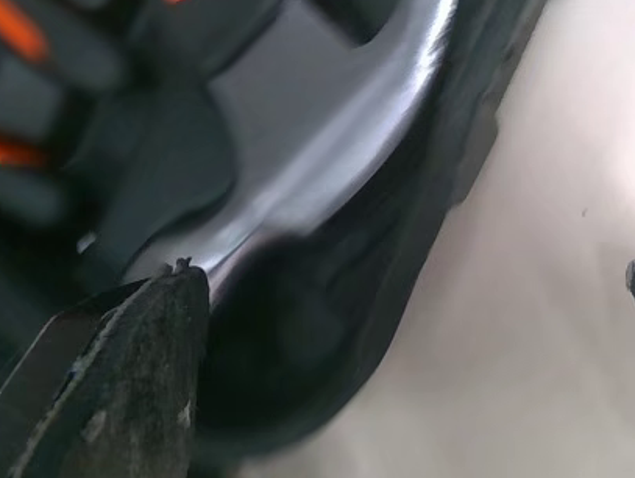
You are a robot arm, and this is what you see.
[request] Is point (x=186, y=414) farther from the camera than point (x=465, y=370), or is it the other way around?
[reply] point (x=465, y=370)
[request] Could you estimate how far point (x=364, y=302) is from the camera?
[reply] 11.1 cm
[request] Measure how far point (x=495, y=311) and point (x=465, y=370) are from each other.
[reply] 1.3 cm
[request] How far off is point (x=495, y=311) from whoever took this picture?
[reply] 11.8 cm
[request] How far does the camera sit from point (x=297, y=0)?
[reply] 11.2 cm
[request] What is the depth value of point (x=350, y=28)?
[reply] 10.9 cm
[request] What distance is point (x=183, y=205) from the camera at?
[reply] 12.9 cm
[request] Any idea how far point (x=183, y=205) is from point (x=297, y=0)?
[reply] 4.7 cm
